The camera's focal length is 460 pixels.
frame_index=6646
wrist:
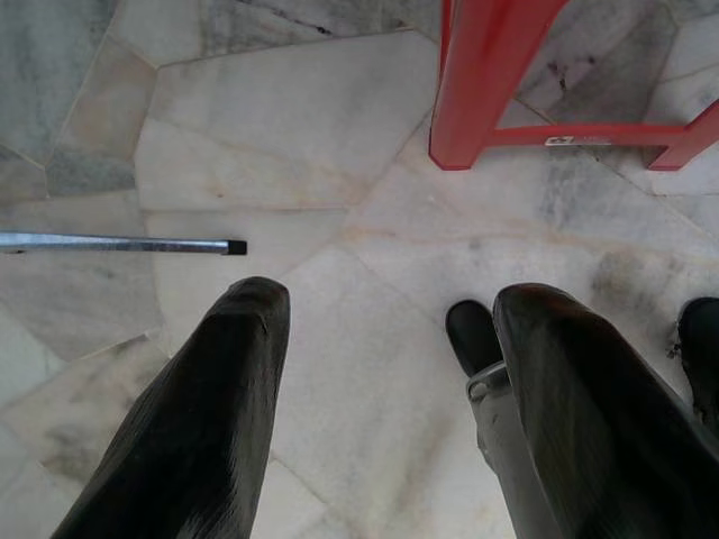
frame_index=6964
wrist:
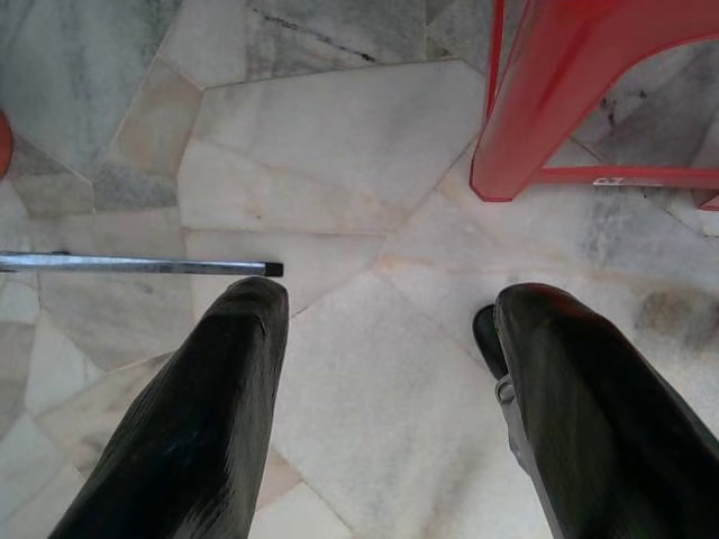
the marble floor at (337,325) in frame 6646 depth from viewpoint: 683 millimeters
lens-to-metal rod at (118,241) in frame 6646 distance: 568 millimeters
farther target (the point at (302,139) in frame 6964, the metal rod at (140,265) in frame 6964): the point at (302,139) in frame 6964
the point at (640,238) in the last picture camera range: 611 millimeters
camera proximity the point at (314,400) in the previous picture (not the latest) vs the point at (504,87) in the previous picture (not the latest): the point at (504,87) in the previous picture (not the latest)
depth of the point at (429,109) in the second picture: 665 millimeters
